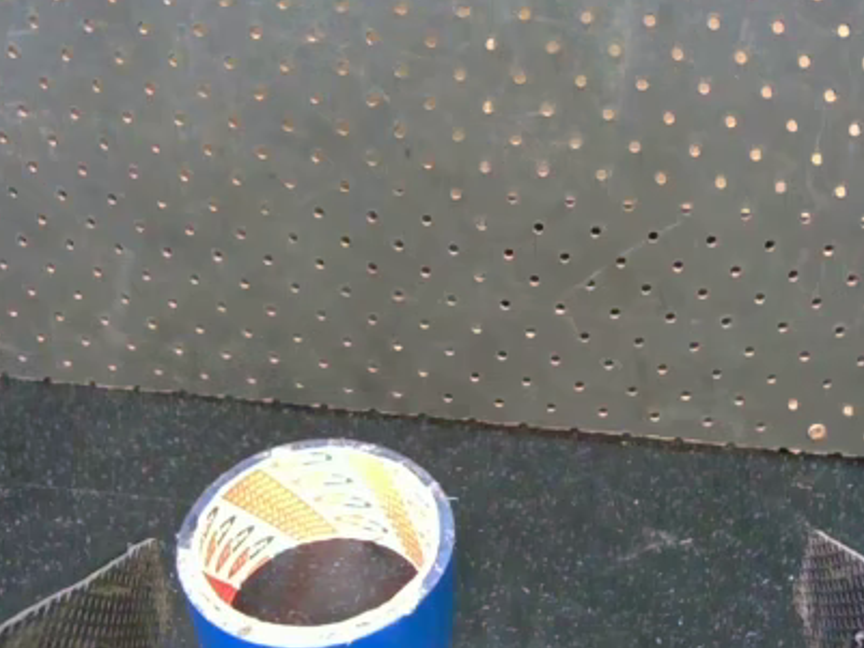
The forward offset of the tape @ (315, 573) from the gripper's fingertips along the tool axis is 13 centimetres.
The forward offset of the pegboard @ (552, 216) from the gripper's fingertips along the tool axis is 23 centimetres.
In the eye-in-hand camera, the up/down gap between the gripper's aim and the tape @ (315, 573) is 14 centimetres down.
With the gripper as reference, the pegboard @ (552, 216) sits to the right.
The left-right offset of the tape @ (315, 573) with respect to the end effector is 7 centimetres to the left.
